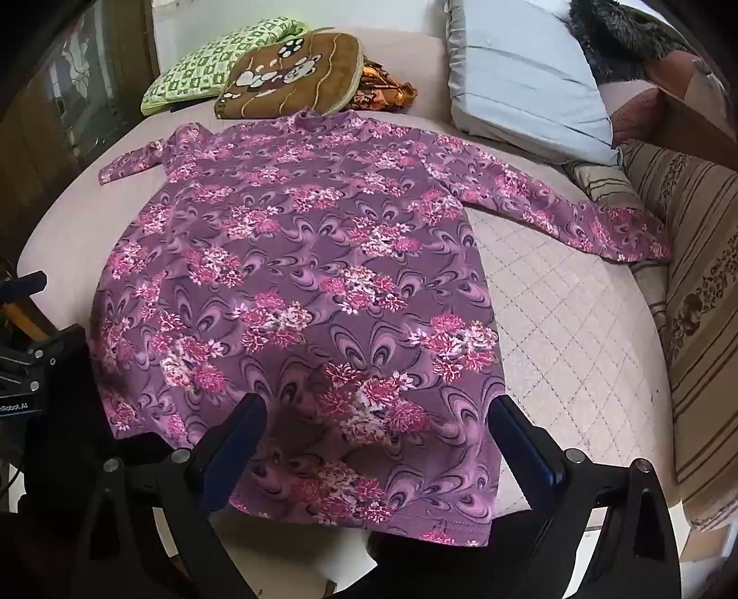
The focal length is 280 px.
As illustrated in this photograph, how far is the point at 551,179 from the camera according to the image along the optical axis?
39.5cm

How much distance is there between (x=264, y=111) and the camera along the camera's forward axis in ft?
1.441

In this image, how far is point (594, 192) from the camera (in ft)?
1.203

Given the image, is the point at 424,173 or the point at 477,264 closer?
the point at 477,264

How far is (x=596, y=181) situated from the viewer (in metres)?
0.366

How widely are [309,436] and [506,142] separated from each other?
57.3 cm

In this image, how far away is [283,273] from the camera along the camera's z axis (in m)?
0.238

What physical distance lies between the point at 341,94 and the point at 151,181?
38.5cm

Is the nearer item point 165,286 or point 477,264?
point 165,286

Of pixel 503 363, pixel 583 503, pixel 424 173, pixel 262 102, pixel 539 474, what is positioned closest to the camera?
pixel 583 503

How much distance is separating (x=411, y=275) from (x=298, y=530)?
0.225 m

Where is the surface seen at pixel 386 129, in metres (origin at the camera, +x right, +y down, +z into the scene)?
(0.020, -0.302, 0.391)

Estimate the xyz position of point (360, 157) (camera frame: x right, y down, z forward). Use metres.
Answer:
(-0.019, -0.226, 0.362)

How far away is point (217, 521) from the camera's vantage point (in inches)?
5.58

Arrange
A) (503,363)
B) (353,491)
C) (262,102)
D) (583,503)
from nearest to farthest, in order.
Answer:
(583,503) < (353,491) < (503,363) < (262,102)

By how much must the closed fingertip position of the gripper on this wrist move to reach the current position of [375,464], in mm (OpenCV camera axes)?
(0, 63, 43)

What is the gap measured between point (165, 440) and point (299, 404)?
4.85 inches

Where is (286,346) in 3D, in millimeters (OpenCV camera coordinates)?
(-64, 23, 202)

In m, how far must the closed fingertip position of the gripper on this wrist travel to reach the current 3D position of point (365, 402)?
0.060

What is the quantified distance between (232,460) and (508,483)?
18.8 cm

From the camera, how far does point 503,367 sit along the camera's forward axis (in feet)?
0.633

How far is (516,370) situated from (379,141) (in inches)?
15.03

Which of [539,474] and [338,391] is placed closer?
[539,474]

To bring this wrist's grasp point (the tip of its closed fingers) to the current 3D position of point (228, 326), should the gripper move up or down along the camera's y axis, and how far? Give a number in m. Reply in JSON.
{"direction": "up", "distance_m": 0.028}

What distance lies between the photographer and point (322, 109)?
16.83 inches

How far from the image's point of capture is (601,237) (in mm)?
306

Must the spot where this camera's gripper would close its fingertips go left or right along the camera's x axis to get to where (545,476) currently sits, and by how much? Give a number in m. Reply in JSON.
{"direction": "right", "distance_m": 0.049}
